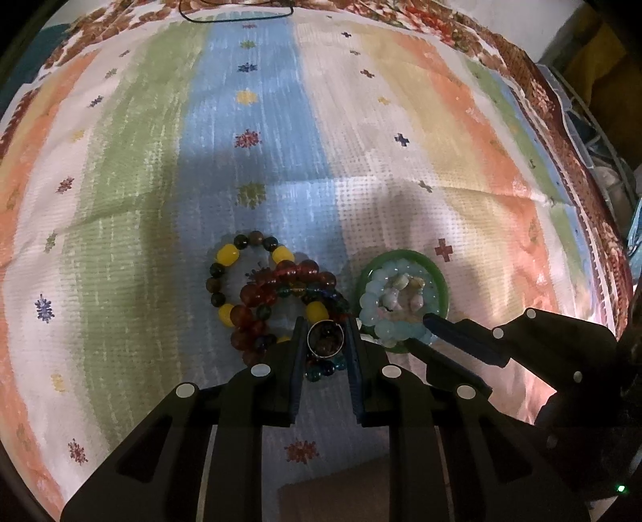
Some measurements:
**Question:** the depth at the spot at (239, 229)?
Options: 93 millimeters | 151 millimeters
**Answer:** 151 millimeters

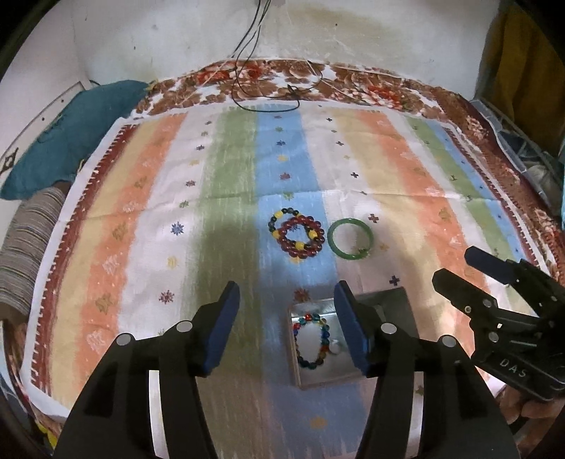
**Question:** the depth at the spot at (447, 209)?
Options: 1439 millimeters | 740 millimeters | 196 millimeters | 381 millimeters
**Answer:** 381 millimeters

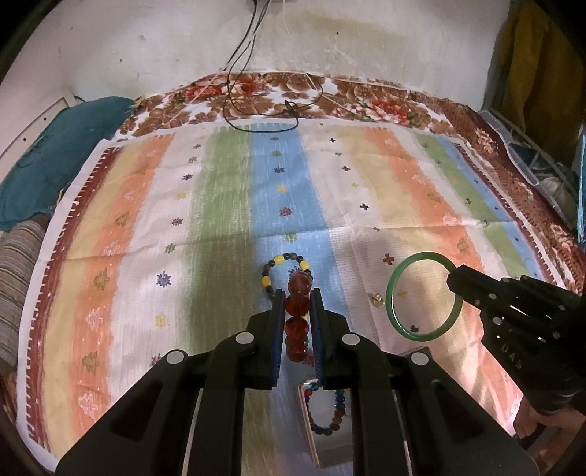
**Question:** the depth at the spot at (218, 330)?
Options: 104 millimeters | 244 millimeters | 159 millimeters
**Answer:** 244 millimeters

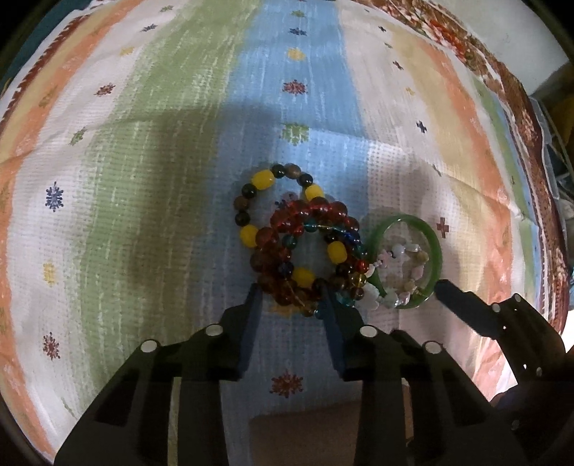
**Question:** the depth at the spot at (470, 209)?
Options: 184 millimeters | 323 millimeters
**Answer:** 184 millimeters

